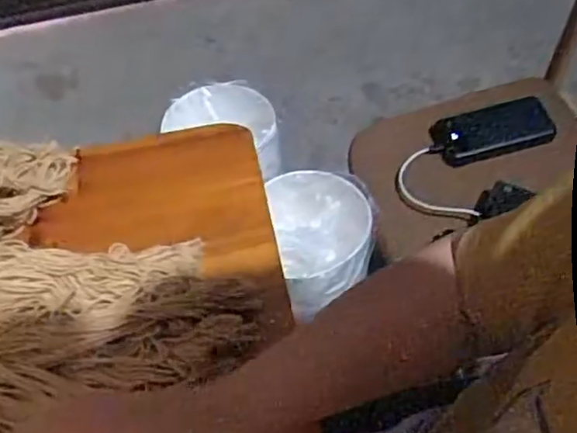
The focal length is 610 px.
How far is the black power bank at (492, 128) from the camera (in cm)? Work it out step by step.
Opposite edges: (433, 147), (549, 116)
Real size ≈ 17.4 cm
Apparent size = sqrt((549 - 433)^2 + (147 - 116)^2) = 120 px
Depth = focal length * real size / apparent size = 610 * 17.4 / 120 = 88.5 cm
